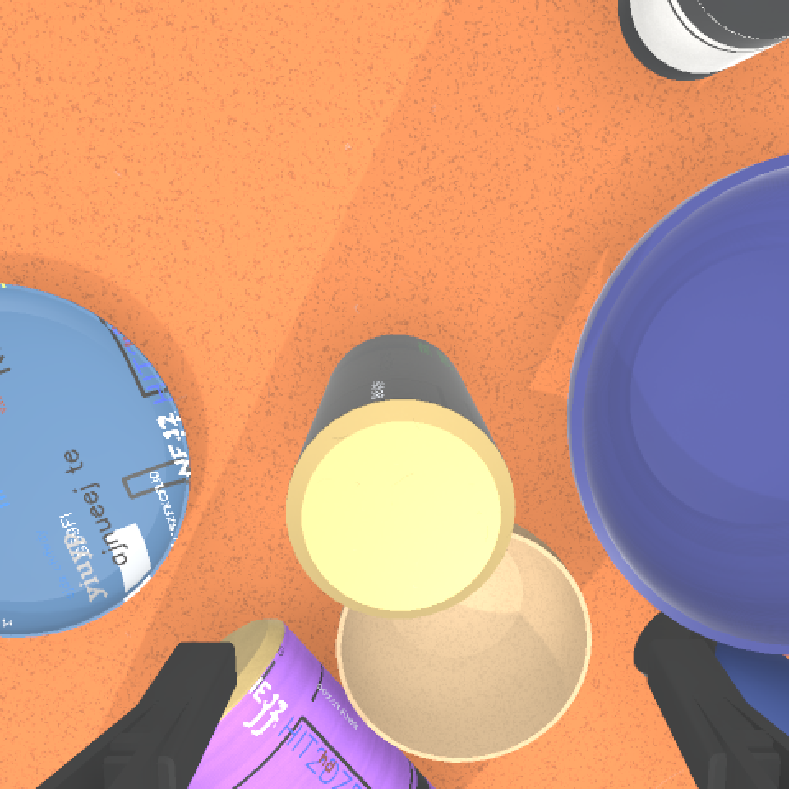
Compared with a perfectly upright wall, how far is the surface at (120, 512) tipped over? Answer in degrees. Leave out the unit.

90

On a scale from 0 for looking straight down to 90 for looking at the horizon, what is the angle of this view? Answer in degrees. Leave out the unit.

11

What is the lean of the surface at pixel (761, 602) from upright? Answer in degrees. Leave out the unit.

30

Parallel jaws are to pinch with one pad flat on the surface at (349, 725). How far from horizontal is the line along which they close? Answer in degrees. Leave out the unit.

15

